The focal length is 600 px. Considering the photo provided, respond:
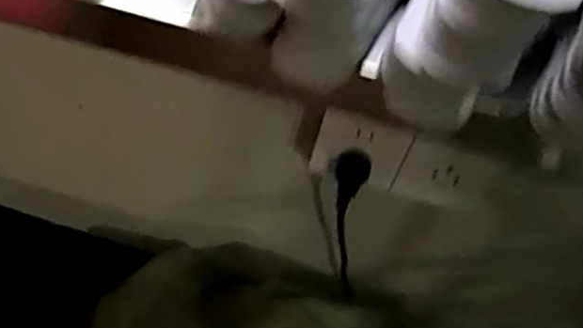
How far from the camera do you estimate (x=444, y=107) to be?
37.7cm

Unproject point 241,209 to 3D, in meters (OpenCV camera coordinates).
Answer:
(-0.069, 0.061, 0.802)

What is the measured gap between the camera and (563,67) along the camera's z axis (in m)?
0.401

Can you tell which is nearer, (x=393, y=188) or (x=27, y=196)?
(x=393, y=188)

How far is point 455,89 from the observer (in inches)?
14.51

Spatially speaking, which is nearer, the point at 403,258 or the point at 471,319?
the point at 403,258

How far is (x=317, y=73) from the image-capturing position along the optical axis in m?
0.395

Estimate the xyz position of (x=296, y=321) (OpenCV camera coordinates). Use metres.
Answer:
(0.004, 0.178, 0.670)

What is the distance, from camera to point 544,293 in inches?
31.43

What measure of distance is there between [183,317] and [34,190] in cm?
35.4

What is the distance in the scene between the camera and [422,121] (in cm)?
38.1

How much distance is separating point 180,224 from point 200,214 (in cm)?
4.4

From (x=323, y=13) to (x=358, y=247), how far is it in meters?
0.424

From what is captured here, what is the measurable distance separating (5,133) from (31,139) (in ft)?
0.119

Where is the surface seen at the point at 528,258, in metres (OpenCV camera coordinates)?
(0.273, 0.116, 0.763)

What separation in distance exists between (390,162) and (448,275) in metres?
0.235

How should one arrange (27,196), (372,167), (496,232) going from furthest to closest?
1. (27,196)
2. (496,232)
3. (372,167)

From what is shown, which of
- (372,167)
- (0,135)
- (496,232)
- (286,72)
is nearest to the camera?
(286,72)

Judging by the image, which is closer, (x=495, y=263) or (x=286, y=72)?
(x=286, y=72)

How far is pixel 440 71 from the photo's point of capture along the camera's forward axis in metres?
0.357

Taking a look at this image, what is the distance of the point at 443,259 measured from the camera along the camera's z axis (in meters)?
0.765

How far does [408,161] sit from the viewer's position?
628mm

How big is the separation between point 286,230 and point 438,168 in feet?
0.771
